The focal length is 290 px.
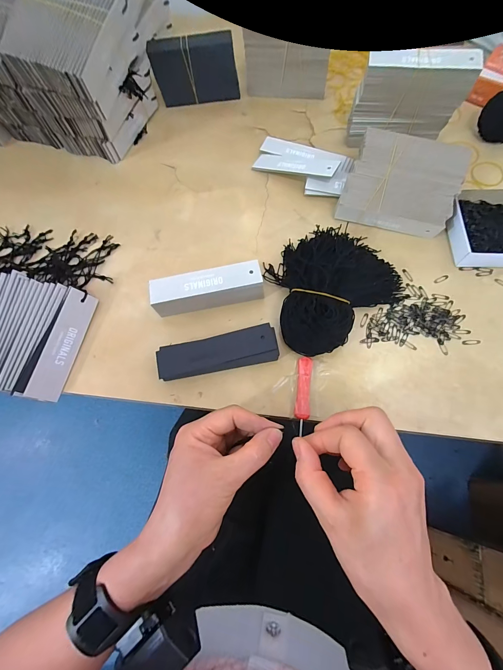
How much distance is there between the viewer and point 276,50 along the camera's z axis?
0.426 m

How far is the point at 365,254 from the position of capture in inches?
13.58

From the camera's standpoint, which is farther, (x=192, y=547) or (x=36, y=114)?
(x=36, y=114)

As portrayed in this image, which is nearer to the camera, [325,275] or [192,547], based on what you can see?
[192,547]

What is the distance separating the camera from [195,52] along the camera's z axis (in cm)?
43.7

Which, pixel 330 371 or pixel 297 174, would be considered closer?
pixel 330 371

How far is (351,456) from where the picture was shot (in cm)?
19.7

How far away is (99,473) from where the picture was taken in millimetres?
981

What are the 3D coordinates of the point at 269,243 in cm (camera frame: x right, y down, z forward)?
(2.4, -12.1, 38.1)

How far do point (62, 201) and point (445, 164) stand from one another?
0.522m

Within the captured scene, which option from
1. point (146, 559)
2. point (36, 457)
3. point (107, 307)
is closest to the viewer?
point (146, 559)

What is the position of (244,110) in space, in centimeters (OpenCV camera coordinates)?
(-1.3, -38.0, 48.2)

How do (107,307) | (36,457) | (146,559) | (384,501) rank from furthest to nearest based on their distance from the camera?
(36,457) → (107,307) → (146,559) → (384,501)

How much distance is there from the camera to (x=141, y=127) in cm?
46.0

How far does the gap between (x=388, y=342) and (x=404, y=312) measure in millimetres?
44

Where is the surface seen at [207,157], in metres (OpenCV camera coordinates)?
(-0.069, -0.275, 0.443)

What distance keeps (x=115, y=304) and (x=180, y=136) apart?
0.994ft

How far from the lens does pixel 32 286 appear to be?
13.41 inches

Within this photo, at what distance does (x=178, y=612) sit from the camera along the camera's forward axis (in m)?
0.217

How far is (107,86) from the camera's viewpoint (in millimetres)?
367

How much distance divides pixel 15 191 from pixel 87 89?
19.9 centimetres

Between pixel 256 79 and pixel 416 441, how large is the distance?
3.494 feet

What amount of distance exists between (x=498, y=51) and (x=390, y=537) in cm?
70.5
